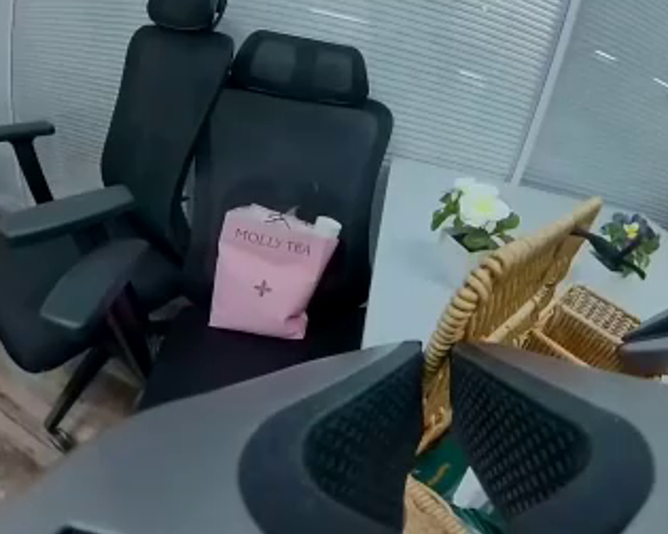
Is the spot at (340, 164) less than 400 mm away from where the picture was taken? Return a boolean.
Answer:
false
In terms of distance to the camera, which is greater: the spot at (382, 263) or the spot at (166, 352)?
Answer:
I think the spot at (166, 352).
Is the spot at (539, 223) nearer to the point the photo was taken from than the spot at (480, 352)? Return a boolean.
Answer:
false
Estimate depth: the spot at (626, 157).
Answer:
About 746 mm from the camera.
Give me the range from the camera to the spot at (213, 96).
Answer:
The depth is 651 mm.
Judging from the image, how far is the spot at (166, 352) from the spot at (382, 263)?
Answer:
Straight line: 475 mm.
